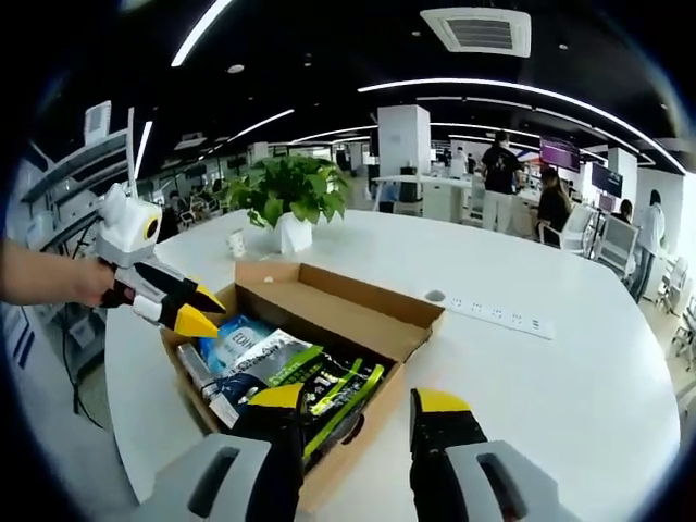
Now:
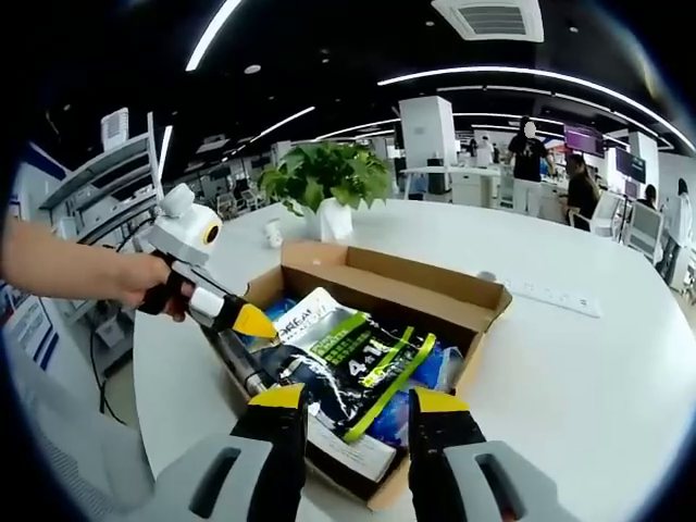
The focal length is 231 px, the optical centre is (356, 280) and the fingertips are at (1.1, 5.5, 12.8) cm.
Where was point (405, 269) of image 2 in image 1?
[352, 288]
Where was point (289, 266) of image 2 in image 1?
[242, 285]
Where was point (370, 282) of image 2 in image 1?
[317, 301]
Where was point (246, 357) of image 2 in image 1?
[201, 369]
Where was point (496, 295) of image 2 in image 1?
[434, 317]
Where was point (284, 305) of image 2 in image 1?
[237, 320]
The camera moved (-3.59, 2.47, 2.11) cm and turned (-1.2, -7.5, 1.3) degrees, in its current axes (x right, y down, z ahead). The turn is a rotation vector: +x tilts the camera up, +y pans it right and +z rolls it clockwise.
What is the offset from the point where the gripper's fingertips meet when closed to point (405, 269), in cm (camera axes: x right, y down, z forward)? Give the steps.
In image 1: (352, 288)
Lens distortion: small
Without the rotation = (352, 288) rotated by (1.2, 7.5, -1.3) degrees = (382, 283)
Disparity in x = 382 - 405 = -23 px
Pixels from centre = 382 - 356 = 26 px
Depth = (focal length * move right - pixels from centre * move ahead) / disparity = (231 * (-3.59) - 26 * 2.11) / (-23) = (-829.29 - 54.86) / (-23) = -884.15 / (-23) = 38.4 cm
Right of the camera ≈ 8.1 cm
Down from the camera ≈ -2.0 cm
From the fingertips = (right, down, depth) - fingertips = (8.1, -2.0, 38.4) - (1.1, 5.5, 12.8) = (7.0, -7.5, 25.6) cm
Between the fingers? no
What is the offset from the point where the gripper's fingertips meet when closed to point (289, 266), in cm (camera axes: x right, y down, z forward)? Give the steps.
In image 1: (242, 285)
Lens distortion: too large to triangulate
Estimated depth ≈ 32.7 cm
Right of the camera ≈ -9.8 cm
Down from the camera ≈ -2.0 cm
From the fingertips = (right, down, depth) - fingertips = (-9.8, -2.0, 32.7) - (1.1, 5.5, 12.8) = (-10.9, -7.5, 19.9) cm
Between the fingers? no
